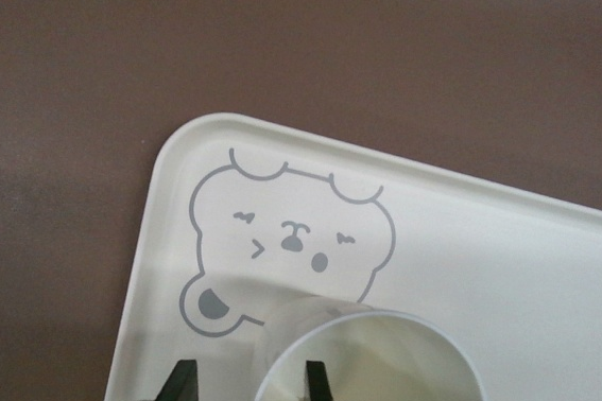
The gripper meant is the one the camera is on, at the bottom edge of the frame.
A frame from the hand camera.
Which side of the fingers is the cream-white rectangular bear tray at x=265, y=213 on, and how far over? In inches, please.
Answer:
right 0.2 in
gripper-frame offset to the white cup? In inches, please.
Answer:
right 2.5 in; up 0.2 in; forward 0.7 in
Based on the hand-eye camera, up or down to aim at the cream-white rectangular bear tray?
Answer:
up
